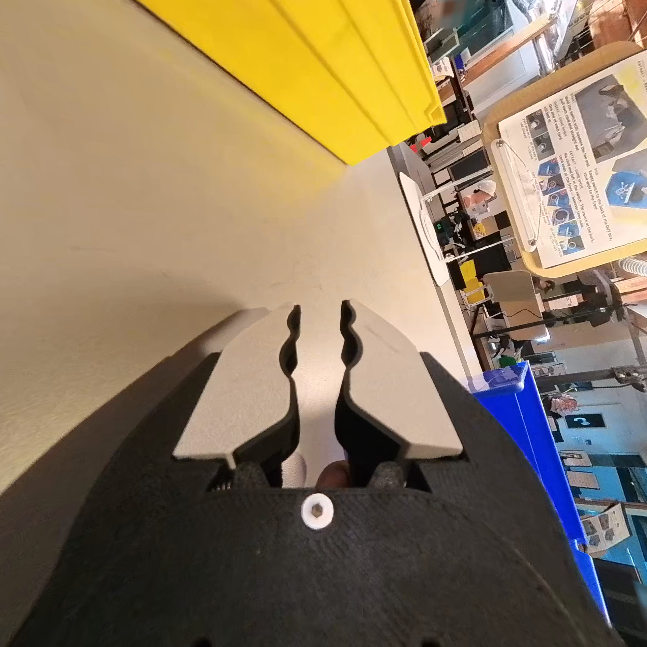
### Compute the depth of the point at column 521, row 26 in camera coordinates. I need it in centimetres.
495.1

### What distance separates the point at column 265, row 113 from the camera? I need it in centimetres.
20.5

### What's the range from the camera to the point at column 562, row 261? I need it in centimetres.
49.4

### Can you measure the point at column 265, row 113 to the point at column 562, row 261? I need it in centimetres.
56.2

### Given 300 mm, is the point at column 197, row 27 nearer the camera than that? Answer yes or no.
Yes.

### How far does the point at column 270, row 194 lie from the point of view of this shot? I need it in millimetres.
185

